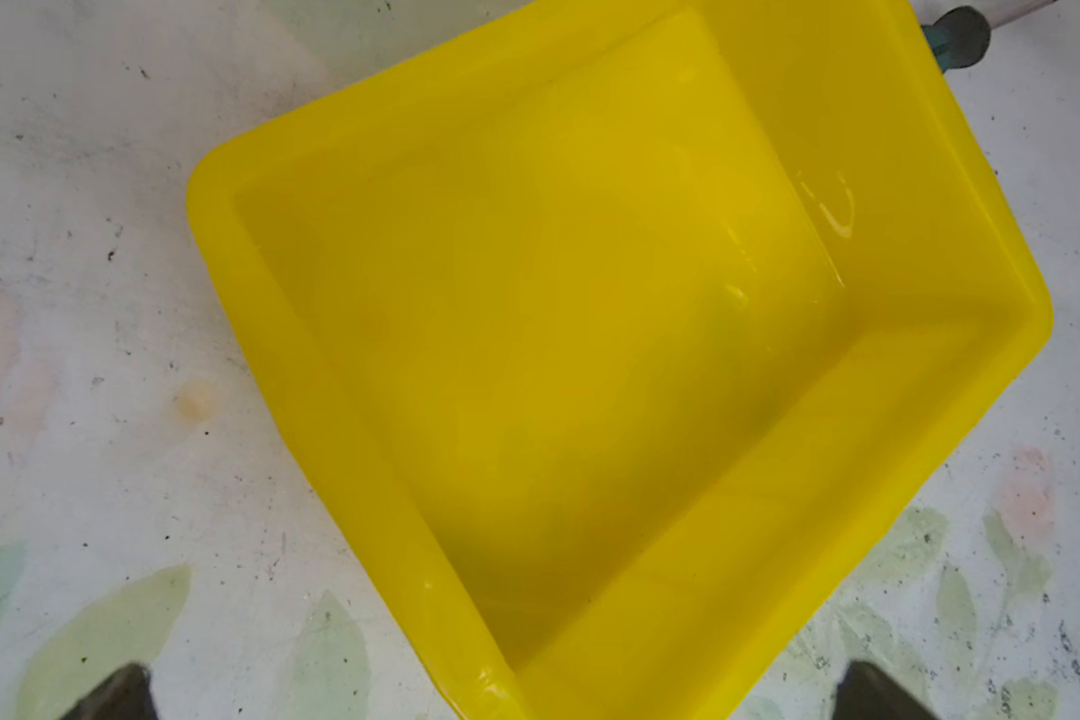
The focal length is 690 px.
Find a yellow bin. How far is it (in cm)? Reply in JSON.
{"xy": [629, 283], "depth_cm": 26.6}
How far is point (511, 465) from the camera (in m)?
0.240
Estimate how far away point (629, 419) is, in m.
0.259
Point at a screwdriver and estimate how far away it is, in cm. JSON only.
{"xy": [958, 36], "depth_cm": 32.3}
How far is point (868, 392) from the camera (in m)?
0.259
